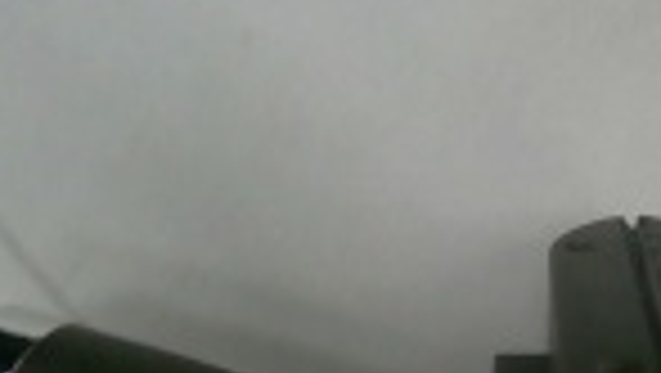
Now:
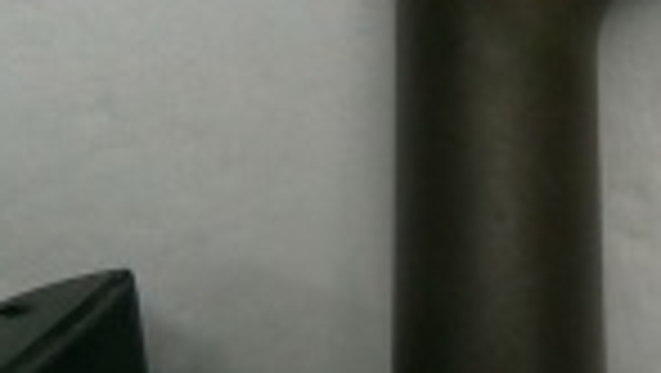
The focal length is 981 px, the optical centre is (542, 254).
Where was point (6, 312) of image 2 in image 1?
on the gripper
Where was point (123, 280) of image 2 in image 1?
on the gripper
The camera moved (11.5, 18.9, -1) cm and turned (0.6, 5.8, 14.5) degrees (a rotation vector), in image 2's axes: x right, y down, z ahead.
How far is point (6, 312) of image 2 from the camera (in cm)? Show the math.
In image 1: it moves with the camera, so can't triangulate
Depth ≈ 7.7 cm
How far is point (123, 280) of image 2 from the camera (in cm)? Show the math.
In image 1: it moves with the camera, so can't triangulate
Depth ≈ 8.2 cm
